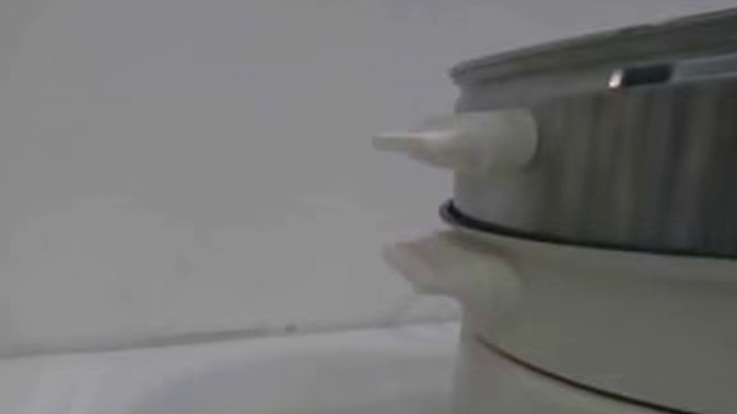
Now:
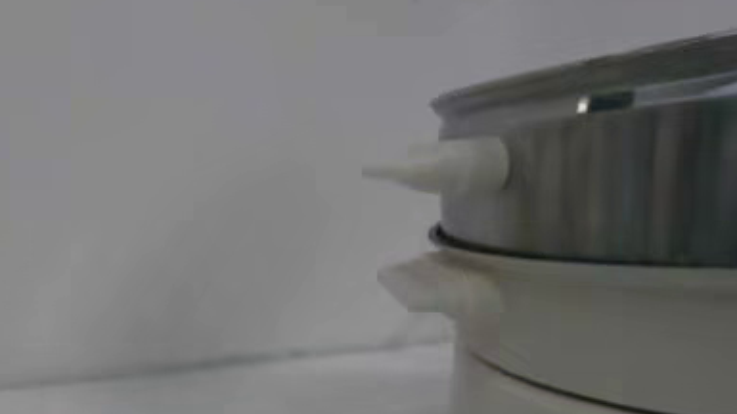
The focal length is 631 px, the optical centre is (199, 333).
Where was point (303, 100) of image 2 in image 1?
[307, 65]
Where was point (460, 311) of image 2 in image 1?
[473, 296]
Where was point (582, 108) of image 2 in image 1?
[615, 82]
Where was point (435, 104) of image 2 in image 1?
[456, 72]
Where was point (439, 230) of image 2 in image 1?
[451, 208]
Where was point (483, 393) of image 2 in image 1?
[492, 382]
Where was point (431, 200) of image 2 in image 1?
[443, 175]
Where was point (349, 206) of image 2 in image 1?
[351, 178]
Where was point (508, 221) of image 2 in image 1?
[530, 201]
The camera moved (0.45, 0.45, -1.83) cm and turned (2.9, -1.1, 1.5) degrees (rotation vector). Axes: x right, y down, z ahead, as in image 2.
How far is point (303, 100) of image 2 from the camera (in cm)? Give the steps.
Same point in image 1: (307, 65)
Lens distortion: small
Corrected for the turn = (307, 65) rotated by (-2.9, 1.1, -1.5) degrees = (311, 98)
Shift in x = 311 − 303 = 8 px, too small to triangulate
Estimated depth ≈ 58.7 cm
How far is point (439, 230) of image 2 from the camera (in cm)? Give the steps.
Same point in image 1: (451, 208)
Lens distortion: small
Corrected for the turn = (451, 208) rotated by (-2.9, 1.1, -1.5) degrees = (460, 233)
Shift in x = 460 − 439 = 21 px
Pixels from centre = 460 − 199 = 261 px
Depth = (focal length × move right − pixels from centre × move ahead) ÷ shift = (631 × 0.45 − 261 × (-1.83)) ÷ 21 = (283.95 − (-477.63)) ÷ 21 = 761.58 ÷ 21 = 36.3 cm
